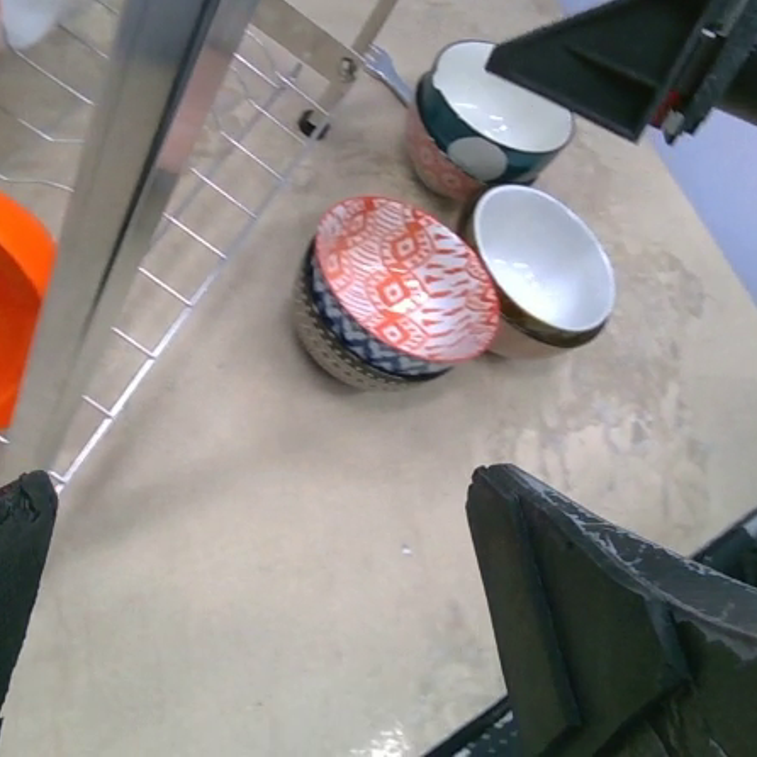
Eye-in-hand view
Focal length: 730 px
With respect to the gripper tips, the lateral displacement of the red-patterned bowl at 404,274 is 6.6 centimetres to the right.
Along where the gripper points, the separation between its tips and the plain white bowl at 538,248 is 32.8 centimetres.
Compared with the fingertips, the plain white bowl at 538,248 sits off to the side by 17.0 centimetres to the right.
The approach depth from the fingertips to the red-patterned bowl at 404,274 is about 27.2 centimetres.
